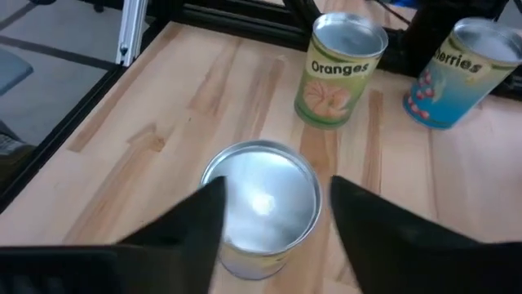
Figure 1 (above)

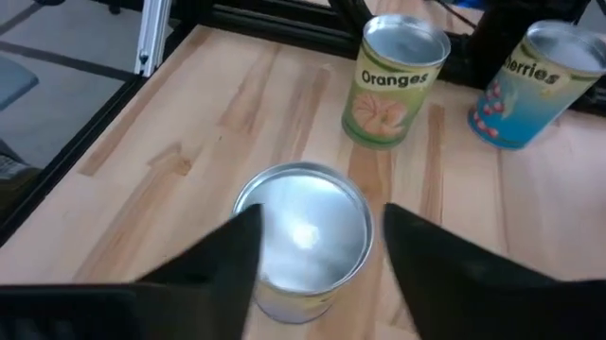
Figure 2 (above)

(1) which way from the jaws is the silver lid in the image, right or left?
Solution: right
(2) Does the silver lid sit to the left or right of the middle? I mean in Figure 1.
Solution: right
